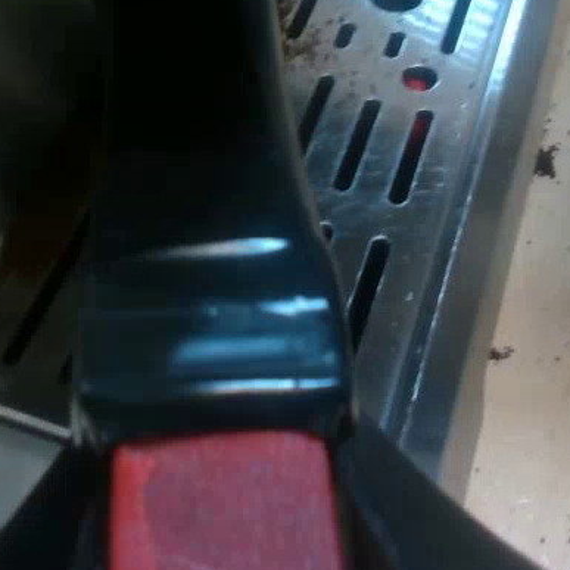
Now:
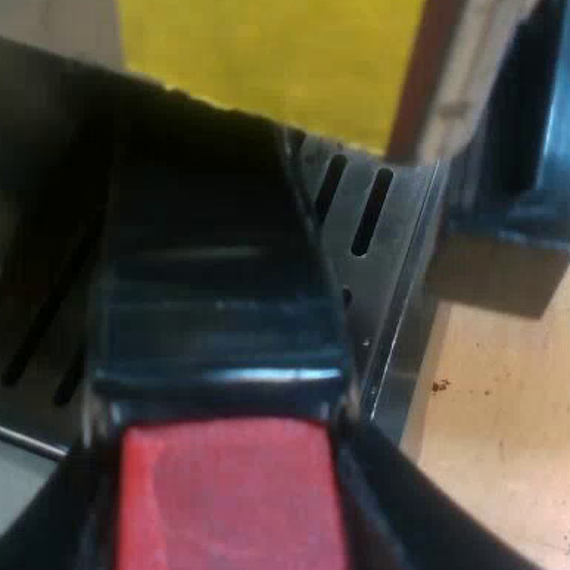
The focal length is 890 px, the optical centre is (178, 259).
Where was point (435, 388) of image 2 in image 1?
[495, 356]
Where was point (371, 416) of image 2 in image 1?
[420, 378]
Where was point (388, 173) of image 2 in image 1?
[428, 114]
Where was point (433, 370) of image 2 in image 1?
[490, 335]
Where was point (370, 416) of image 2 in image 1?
[418, 378]
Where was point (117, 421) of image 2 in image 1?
moved
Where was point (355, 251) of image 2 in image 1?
[393, 199]
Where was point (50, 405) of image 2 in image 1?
[56, 383]
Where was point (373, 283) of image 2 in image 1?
[415, 234]
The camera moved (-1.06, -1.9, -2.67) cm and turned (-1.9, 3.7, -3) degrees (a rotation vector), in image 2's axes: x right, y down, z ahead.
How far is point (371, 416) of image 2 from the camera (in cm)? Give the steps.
In image 1: (420, 378)
Lens distortion: small
Corrected for the turn = (420, 378) rotated by (1.9, -3.7, 3) degrees = (353, 357)
Parallax in y = 357 − 416 = -59 px
Pixels from centre = 357 − 259 = 98 px
Depth = (focal length × move down − pixels from centre × move ahead) / parallax = (890 × (-1.9) − 98 × (-2.67)) / (-59) = (-1691 − (-261.66)) / (-59) = -1429.34 / (-59) = 24.2 cm
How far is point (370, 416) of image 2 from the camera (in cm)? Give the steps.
In image 1: (418, 378)
Lens distortion: small
Corrected for the turn = (418, 378) rotated by (1.9, -3.7, 3) degrees = (351, 357)
Parallax in y = 357 − 416 = -59 px
Pixels from centre = 357 − 259 = 98 px
Depth = (focal length × move down − pixels from centre × move ahead) / parallax = (890 × (-1.9) − 98 × (-2.67)) / (-59) = (-1691 − (-261.66)) / (-59) = -1429.34 / (-59) = 24.2 cm
